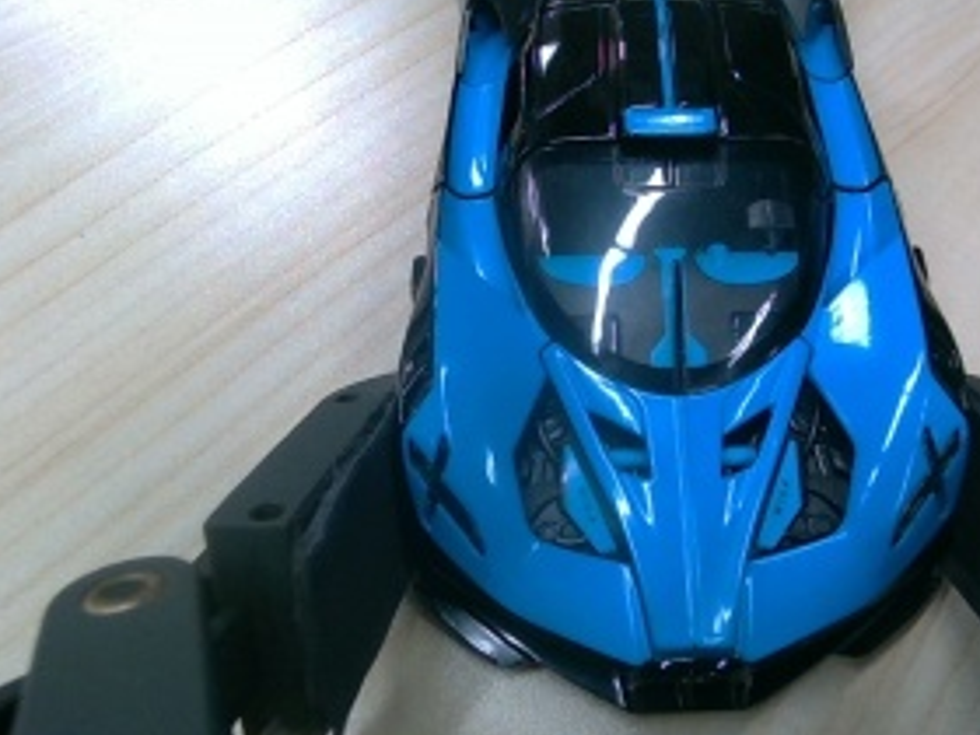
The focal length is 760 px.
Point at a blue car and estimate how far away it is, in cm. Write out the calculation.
Position in the image: (684, 376)
Endpoints: (411, 332), (950, 332)
Apparent span = 950 - 411 = 539 px
Actual span ≈ 5.9 cm
Distance from the camera = focal length × actual span / apparent span = 760 × 5.9 / 539 = 8.3 cm
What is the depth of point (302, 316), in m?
0.123
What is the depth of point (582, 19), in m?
0.094
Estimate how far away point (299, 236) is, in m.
0.131
